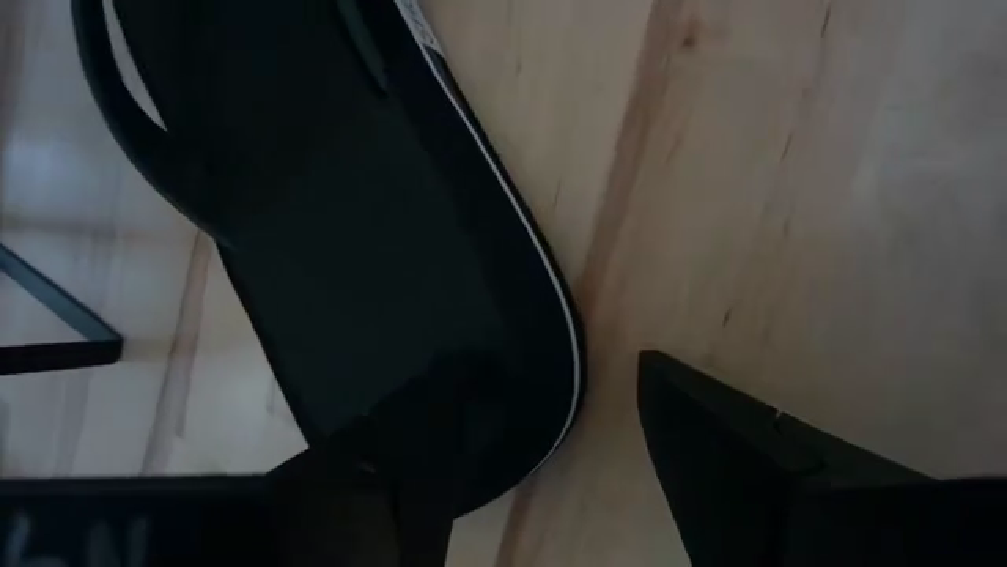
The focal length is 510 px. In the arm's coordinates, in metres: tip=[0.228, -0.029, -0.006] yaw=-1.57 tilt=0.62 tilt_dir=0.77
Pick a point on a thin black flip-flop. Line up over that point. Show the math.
Thin black flip-flop: at (320, 155)
Going straight down, the gripper lands at: (563, 375)
Gap right in the picture ~ -0.069 m
Gap up in the picture ~ 0.060 m
Picture right, in the arm's axes = (cos(yaw), sin(yaw)) = (cos(-1.57), sin(-1.57)) = (0.001, -1.000)
Picture up, in the arm's axes = (-sin(yaw), cos(yaw)) = (1.000, 0.001)
Move = gap right * picture right + gap up * picture up = -0.069 * (0.001, -1.000) + 0.060 * (1.000, 0.001) = (0.060, 0.069) m
New position = tip + move = (0.228, -0.029) + (0.060, 0.069) = (0.288, 0.040) m
Length of the move = sqrt(0.060**2 + 0.069**2) = 0.091 m
Lined up to begin with (within 0.02 m)? 0.091 >= 0.02, so no
